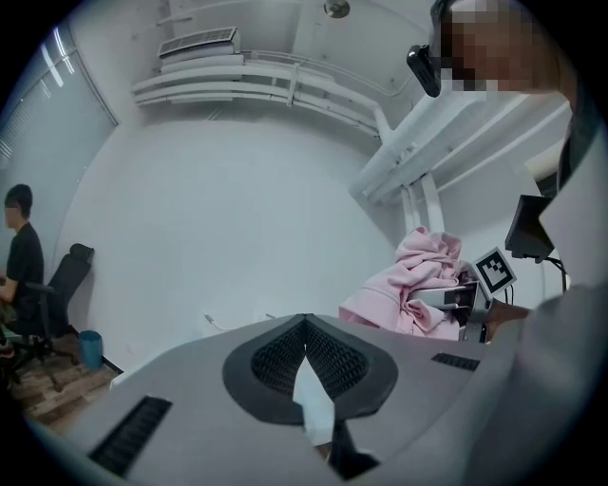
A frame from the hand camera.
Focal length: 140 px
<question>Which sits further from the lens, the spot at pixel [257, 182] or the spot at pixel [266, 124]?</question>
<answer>The spot at pixel [266, 124] is the farther one.</answer>
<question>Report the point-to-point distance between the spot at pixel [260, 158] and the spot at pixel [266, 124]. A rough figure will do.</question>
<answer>Roughly 20 in in a straight line.</answer>
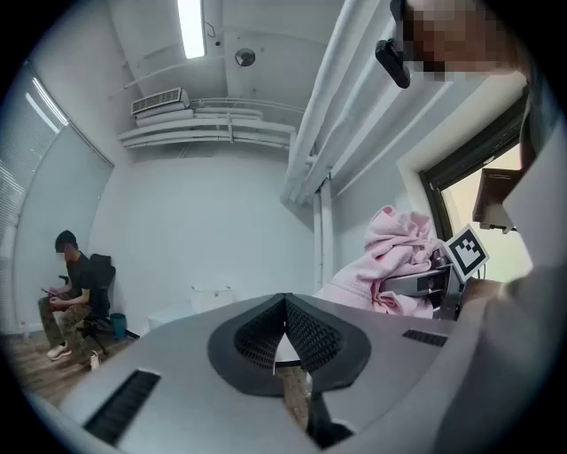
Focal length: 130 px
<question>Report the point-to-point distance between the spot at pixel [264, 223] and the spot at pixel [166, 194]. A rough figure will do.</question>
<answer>Roughly 54 in in a straight line.</answer>
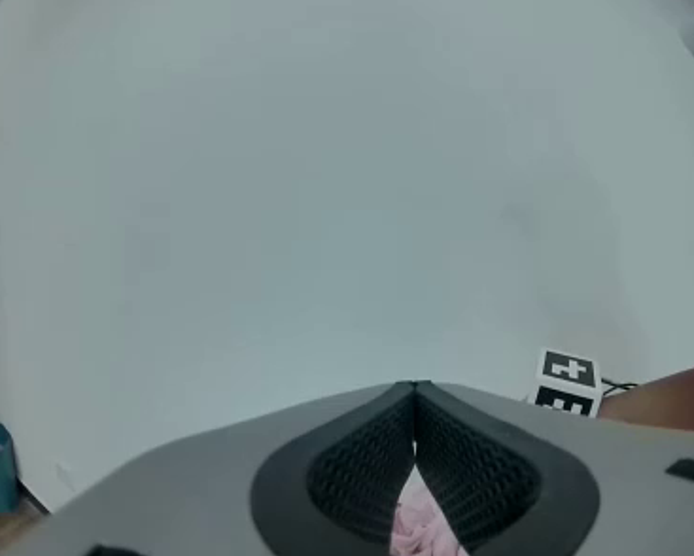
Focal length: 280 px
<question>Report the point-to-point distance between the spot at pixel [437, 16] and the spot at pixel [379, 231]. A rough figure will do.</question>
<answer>Roughly 18 in in a straight line.</answer>
